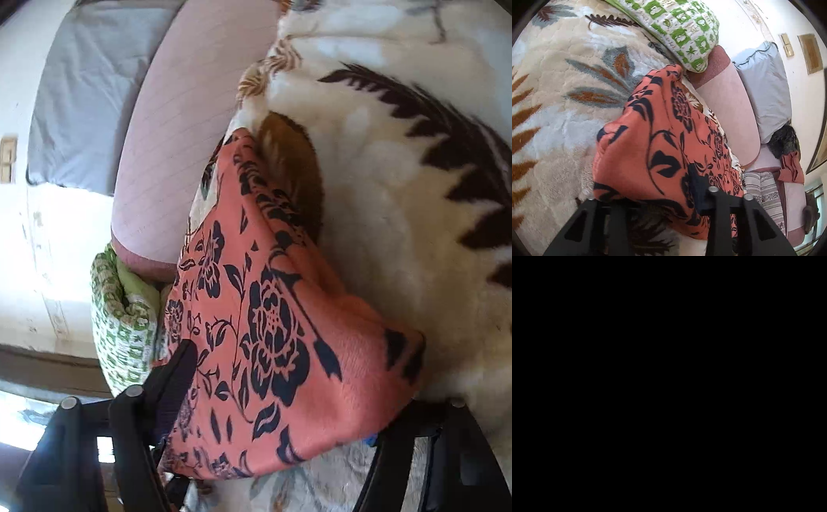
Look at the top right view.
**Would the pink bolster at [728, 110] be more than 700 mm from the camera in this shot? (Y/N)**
N

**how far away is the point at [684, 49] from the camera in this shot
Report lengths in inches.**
It's 9.5 in away.

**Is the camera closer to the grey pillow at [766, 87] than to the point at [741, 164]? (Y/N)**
Y

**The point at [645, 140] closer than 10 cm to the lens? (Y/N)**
Y

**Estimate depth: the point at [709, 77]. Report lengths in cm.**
40.1 cm or so.

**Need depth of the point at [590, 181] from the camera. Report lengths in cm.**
It's 7.6 cm away.

